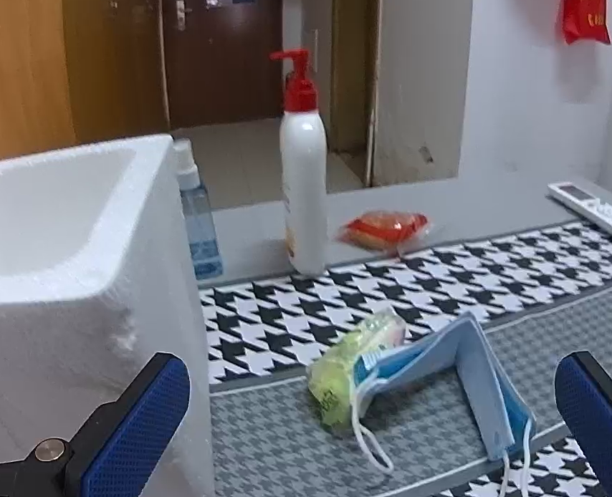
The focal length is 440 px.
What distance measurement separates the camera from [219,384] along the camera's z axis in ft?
0.988

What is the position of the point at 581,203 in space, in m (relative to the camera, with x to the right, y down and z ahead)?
(0.349, -0.056, 0.482)

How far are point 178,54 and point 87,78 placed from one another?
7.628 feet

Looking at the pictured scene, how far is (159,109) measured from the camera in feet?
10.338

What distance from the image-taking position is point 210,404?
0.286 metres

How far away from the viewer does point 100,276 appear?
131 mm

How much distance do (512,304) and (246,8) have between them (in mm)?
3684

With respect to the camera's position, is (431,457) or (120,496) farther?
(431,457)

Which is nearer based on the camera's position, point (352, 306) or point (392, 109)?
point (352, 306)

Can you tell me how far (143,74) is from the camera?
2.523 meters

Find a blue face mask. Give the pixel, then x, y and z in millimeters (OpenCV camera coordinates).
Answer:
(468, 384), at (106, 92, 270)

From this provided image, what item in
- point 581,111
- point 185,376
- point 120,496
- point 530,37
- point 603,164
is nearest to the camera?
point 120,496

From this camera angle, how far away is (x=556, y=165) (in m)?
1.534

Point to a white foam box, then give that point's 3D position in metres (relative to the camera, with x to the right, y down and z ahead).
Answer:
[8, 287], at (-0.101, 0.014, 0.125)

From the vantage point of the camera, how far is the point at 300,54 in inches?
13.12

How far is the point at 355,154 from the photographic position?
2.885 meters

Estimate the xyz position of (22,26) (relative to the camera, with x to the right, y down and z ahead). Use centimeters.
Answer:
(-89.7, -64.3, 101.7)

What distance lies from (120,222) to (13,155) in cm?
141.1

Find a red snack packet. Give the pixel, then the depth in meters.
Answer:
[385, 227], 0.441 meters

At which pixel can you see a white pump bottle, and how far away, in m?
(303, 186), 0.366 m

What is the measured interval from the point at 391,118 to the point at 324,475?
6.345ft

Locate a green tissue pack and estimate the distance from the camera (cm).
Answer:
[350, 359], 26.9 cm
